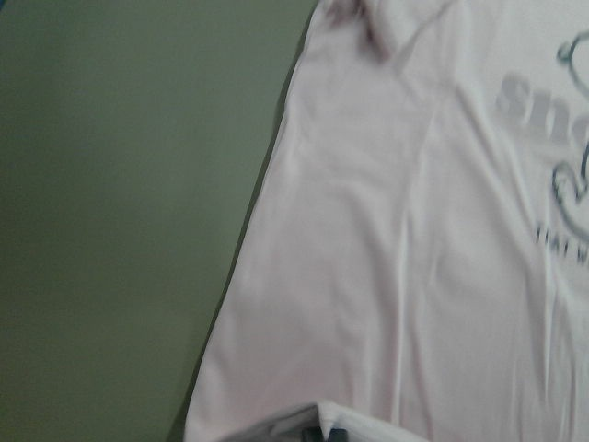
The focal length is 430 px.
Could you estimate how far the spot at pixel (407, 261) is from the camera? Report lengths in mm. 281 mm, roughly.
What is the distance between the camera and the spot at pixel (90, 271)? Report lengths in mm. Looks like 239 mm.
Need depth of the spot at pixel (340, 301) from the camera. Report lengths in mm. Its depth is about 268 mm.
